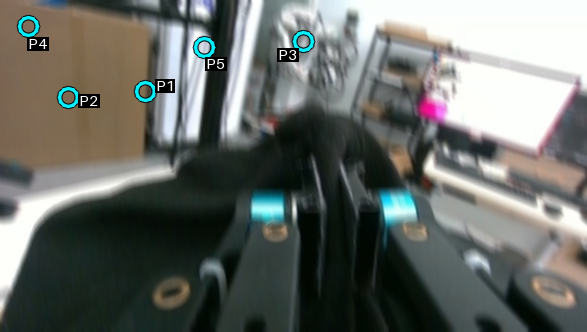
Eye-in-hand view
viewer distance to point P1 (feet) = 6.0
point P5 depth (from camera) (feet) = 4.7
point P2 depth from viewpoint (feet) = 5.0
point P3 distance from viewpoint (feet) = 9.6
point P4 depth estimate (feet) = 4.4
